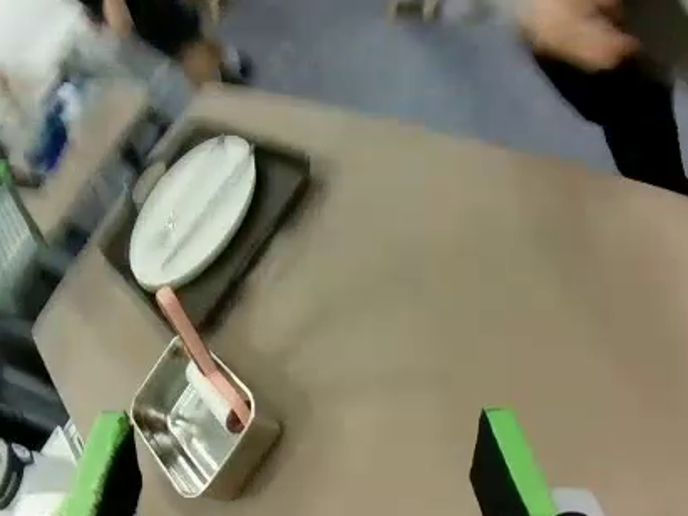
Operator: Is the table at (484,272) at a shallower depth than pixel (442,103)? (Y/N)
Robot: Y
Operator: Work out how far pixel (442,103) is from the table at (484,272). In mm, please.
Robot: About 1633 millimetres apart.
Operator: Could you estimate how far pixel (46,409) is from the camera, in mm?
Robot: I'd say 2531 millimetres.
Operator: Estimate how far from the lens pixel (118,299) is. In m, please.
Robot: Approximately 0.918 metres.
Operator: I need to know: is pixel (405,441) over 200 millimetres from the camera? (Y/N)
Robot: Y
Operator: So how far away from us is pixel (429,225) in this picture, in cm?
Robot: Looks like 62.0 centimetres.
